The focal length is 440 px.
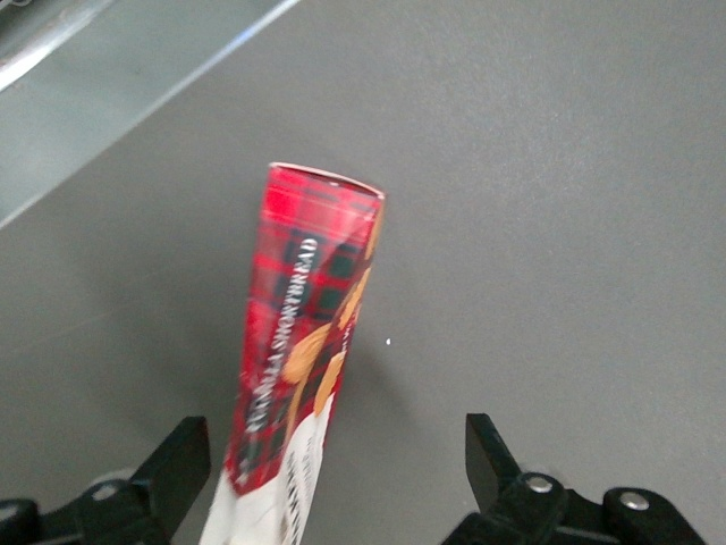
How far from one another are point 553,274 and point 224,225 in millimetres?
199

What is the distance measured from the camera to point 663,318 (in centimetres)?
26.6

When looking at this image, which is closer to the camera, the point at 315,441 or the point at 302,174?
the point at 302,174

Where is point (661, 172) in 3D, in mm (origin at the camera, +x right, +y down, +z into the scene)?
(171, -61, 252)

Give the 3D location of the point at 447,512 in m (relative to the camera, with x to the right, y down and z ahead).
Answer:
(0.054, 0.156, 0.292)

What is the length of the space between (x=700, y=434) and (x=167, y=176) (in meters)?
0.366

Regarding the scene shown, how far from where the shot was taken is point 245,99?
0.248 meters

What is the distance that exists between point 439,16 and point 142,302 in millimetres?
240

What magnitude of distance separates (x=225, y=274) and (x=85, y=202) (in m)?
0.092

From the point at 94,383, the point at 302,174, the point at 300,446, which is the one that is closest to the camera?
the point at 302,174

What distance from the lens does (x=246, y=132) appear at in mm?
251

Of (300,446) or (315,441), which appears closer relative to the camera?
(300,446)

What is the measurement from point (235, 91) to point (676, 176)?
0.844 feet

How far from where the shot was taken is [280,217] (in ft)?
0.545

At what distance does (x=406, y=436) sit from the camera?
0.283 metres

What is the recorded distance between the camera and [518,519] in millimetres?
91

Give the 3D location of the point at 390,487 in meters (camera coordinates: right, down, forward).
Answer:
(0.016, 0.138, 0.289)

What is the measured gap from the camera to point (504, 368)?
27.4cm

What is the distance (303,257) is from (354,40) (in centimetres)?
14.7

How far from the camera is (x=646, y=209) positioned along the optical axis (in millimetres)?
256

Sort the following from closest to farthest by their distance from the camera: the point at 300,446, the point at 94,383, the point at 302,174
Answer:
the point at 302,174
the point at 300,446
the point at 94,383

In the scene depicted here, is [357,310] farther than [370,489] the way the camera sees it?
No

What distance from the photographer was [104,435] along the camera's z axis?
28.7cm
